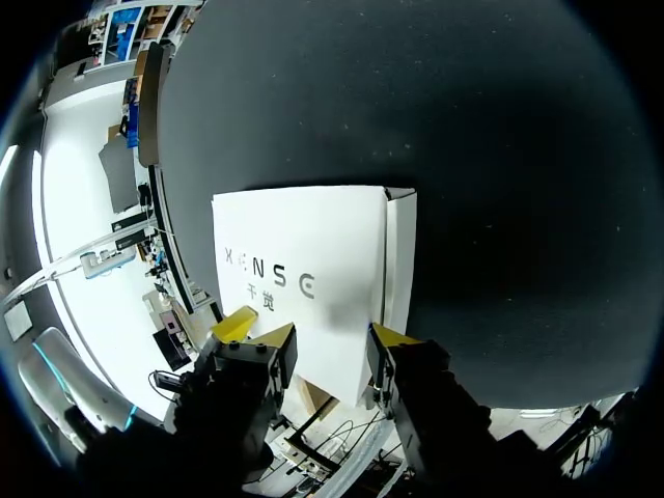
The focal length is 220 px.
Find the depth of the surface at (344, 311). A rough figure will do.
roughly 12 cm
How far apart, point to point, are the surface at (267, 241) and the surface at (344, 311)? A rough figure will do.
roughly 7 cm
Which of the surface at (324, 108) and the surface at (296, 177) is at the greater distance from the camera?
the surface at (296, 177)
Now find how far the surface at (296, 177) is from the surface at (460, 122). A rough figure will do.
roughly 13 cm
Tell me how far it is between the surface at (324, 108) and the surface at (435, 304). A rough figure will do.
roughly 16 cm
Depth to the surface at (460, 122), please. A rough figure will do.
roughly 9 cm
